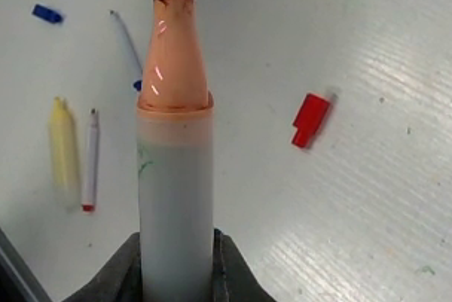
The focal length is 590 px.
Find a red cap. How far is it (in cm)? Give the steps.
Position in the image: (312, 116)
Endpoints: (297, 144), (320, 97)
Size in pixels = √((320 - 297)² + (144 - 97)²) = 52 px
Real size ≈ 3.2 cm
Distance = focal length × real size / size in pixels = 590 × 3.2 / 52 = 36.3 cm
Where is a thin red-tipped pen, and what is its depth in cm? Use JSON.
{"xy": [91, 159], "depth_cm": 49.6}
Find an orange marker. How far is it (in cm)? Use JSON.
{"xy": [174, 162], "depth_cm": 10.4}
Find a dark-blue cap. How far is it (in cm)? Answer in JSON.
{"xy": [48, 12], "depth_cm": 55.6}
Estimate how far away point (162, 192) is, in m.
0.106
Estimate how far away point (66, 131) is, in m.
0.518
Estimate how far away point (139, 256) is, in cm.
12.2
